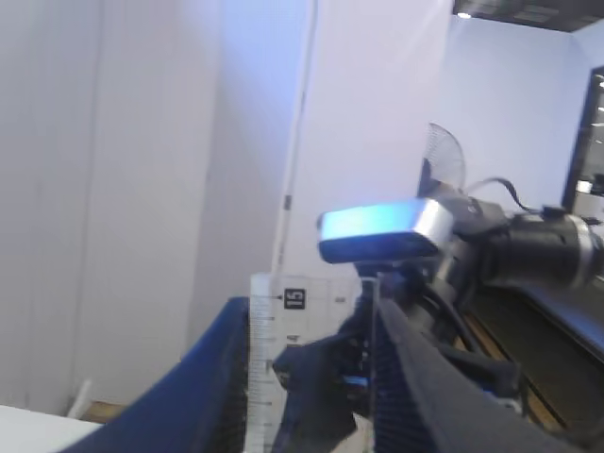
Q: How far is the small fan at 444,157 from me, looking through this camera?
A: Roughly 103.2 in from the viewpoint.
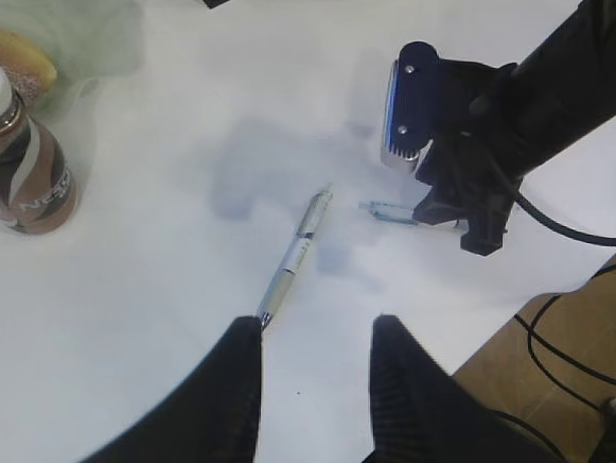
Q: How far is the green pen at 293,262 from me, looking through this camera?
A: Roughly 17.1 in from the viewpoint.
